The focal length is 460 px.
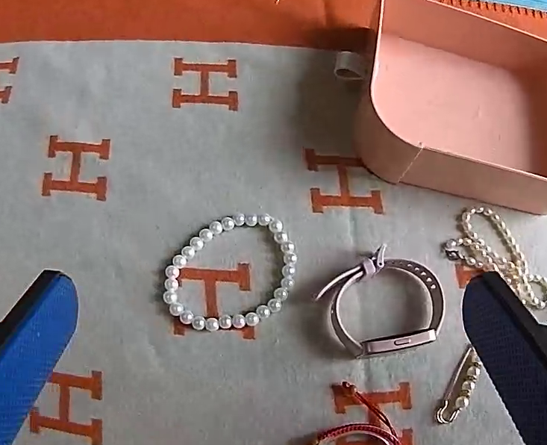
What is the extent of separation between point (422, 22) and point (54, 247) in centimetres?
29.9

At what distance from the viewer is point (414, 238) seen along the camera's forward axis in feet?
0.916

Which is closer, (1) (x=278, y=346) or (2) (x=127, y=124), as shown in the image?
(1) (x=278, y=346)

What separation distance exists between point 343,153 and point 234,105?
0.080 meters

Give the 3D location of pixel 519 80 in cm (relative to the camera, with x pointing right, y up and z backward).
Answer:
(20.3, 10.9, -32.6)

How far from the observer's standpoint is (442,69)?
32.4 cm

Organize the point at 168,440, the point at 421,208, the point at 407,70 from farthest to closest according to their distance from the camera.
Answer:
the point at 407,70 → the point at 421,208 → the point at 168,440

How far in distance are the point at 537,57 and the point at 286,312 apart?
0.896 ft

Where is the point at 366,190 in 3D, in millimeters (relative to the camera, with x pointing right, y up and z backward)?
(59, 19, -288)

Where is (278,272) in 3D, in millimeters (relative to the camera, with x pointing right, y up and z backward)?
(3, -29, -267)

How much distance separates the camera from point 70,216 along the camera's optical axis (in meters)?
0.268

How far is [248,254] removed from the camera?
269 mm

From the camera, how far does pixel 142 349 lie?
0.806 ft

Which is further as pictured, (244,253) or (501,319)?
(244,253)

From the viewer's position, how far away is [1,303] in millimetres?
245

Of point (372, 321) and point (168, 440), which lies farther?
point (372, 321)

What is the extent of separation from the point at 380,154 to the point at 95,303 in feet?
0.628

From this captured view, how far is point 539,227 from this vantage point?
28.7cm

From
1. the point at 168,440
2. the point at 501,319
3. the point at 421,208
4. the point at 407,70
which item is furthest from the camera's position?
the point at 407,70

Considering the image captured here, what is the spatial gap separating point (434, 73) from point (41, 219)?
0.299 m

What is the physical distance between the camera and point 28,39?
31.0 cm

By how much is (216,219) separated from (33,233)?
0.385ft

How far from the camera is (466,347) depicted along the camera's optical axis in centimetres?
25.7
